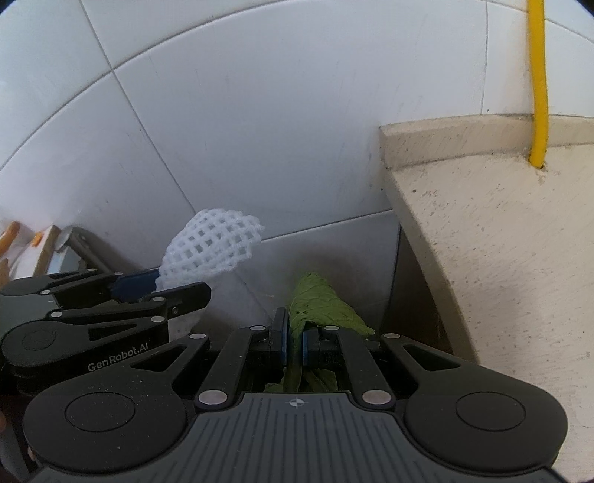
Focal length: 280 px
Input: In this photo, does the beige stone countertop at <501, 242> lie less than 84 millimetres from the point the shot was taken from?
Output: no
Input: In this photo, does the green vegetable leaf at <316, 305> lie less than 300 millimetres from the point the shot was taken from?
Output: yes
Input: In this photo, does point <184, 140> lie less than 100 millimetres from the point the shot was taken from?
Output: no
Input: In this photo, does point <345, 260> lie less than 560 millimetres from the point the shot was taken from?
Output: yes
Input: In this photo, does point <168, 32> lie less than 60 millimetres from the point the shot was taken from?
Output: no
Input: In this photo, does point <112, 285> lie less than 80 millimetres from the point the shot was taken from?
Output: no
